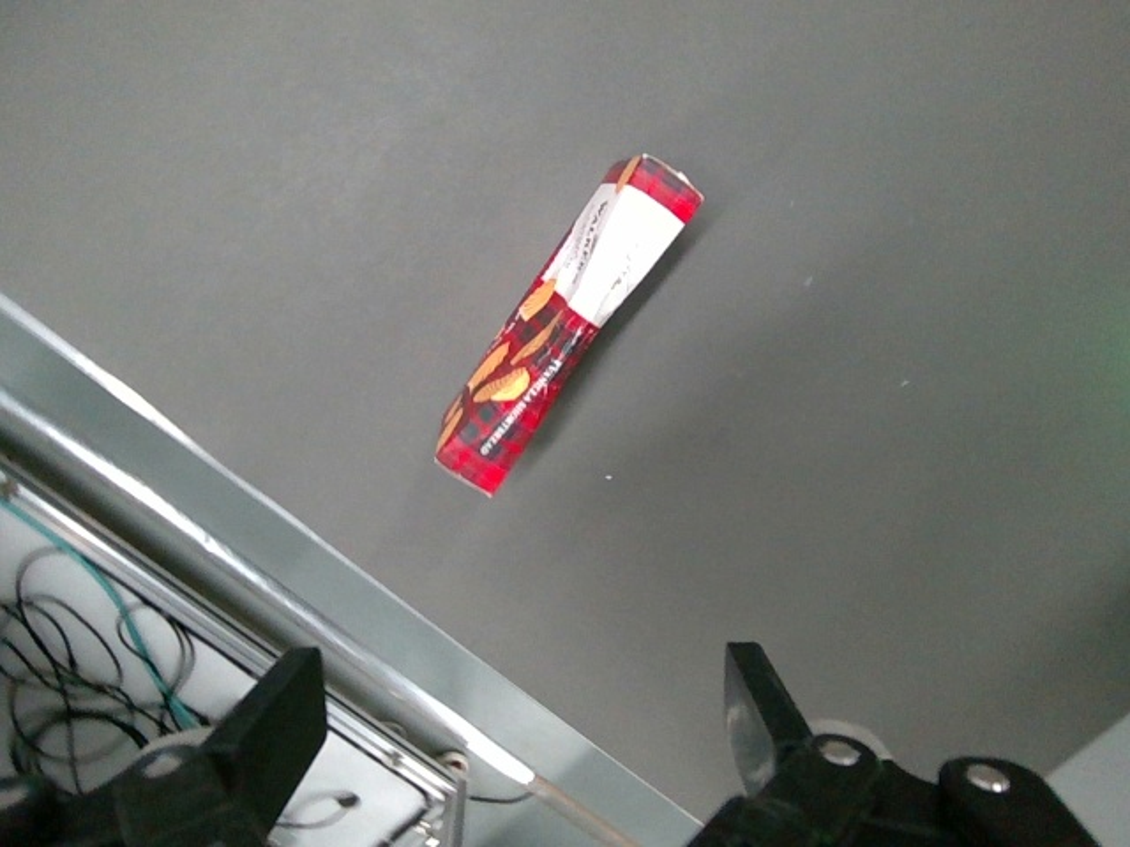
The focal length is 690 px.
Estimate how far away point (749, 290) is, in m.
0.500
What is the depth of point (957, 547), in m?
0.580
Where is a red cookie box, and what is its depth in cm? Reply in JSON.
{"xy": [569, 327], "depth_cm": 38.2}
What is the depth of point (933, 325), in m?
0.519
